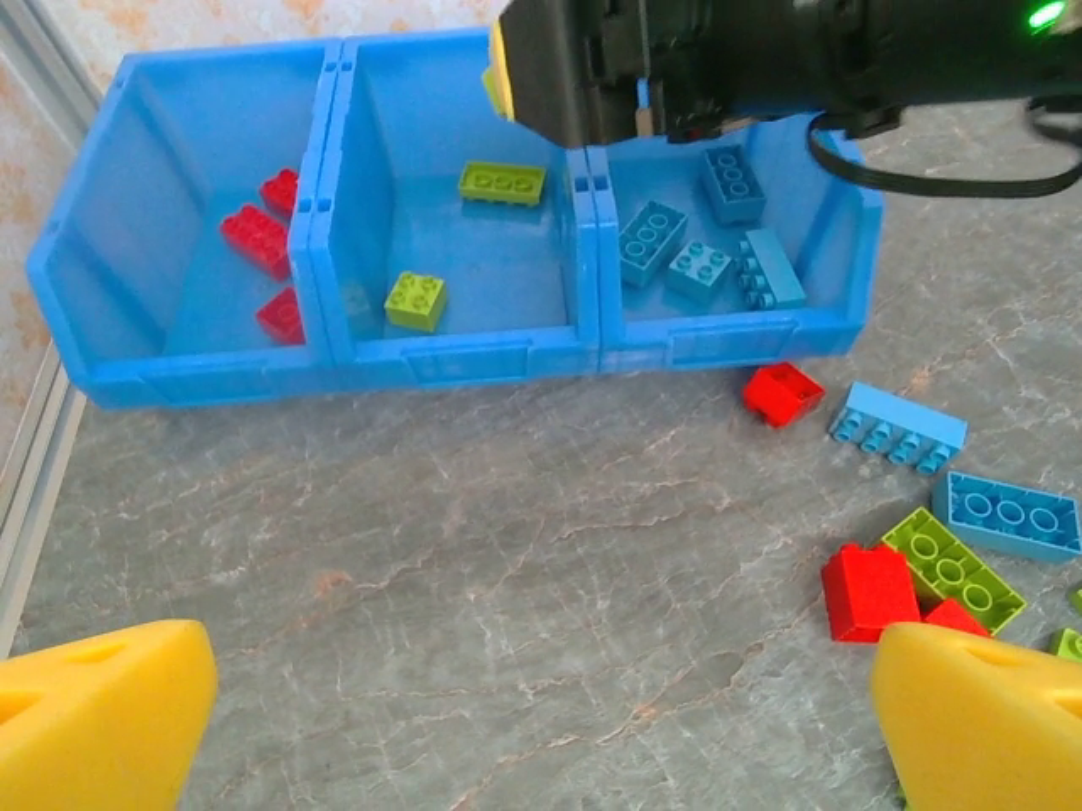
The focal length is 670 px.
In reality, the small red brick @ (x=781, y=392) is 3.8 centimetres wide.
